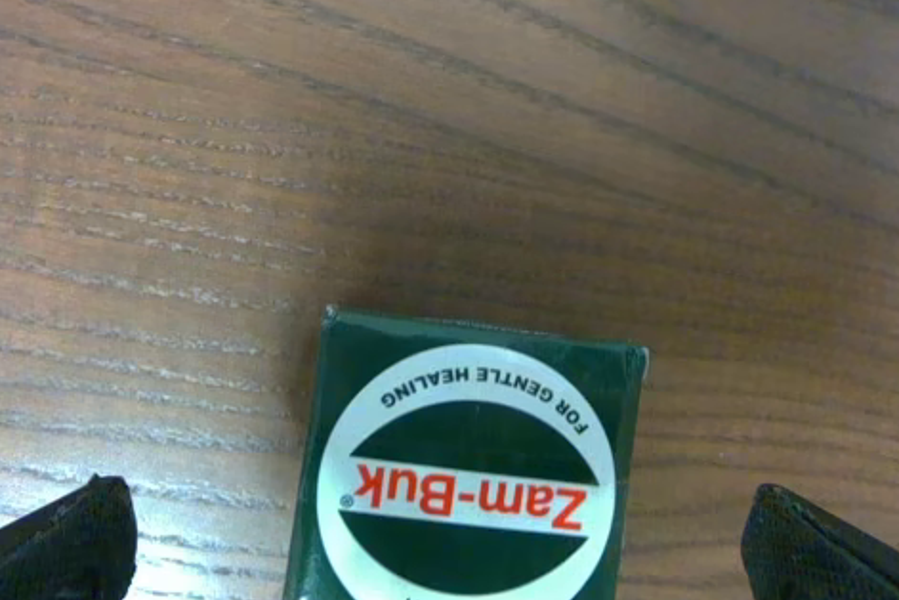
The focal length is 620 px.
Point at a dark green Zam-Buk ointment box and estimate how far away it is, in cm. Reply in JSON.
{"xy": [462, 514], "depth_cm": 11.3}
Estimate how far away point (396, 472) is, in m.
0.113
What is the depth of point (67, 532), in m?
0.080
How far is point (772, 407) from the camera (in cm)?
14.8
